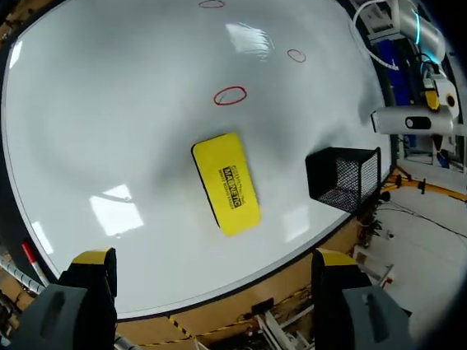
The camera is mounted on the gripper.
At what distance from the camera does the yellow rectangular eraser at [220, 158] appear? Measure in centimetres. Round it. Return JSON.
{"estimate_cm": 17}
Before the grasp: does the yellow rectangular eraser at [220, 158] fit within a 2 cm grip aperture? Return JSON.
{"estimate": false}
